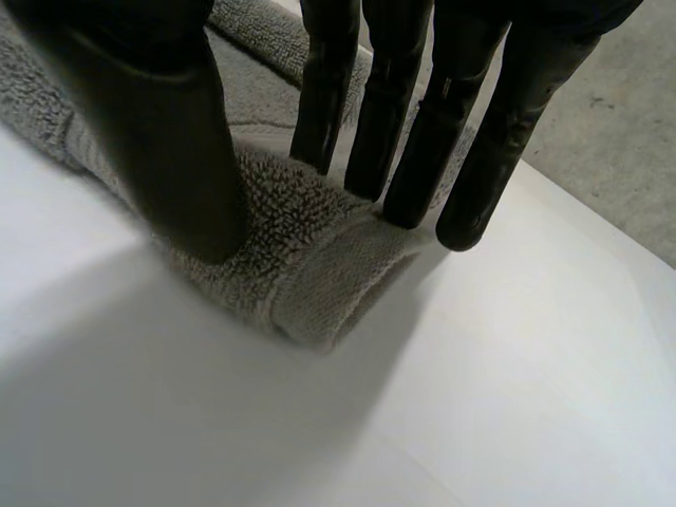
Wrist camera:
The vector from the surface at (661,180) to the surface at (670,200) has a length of 2.9 cm.
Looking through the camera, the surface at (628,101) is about 50.5 cm away.
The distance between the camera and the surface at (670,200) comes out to 52.3 cm.
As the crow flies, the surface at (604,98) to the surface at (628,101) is 2.7 cm.
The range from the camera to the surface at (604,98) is 51.3 cm.
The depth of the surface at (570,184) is 56.5 cm.
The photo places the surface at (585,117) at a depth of 52.9 cm.
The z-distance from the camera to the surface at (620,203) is 54.8 cm.
